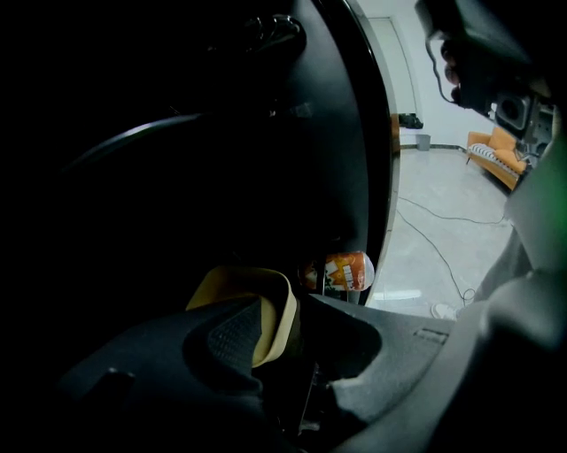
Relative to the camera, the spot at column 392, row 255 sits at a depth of 0.784 m.
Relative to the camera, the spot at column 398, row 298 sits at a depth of 0.578 m.
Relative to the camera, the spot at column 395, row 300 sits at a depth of 0.579 m.
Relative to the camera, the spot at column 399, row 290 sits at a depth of 0.607 m.
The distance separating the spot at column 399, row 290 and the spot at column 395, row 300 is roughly 0.068 m.
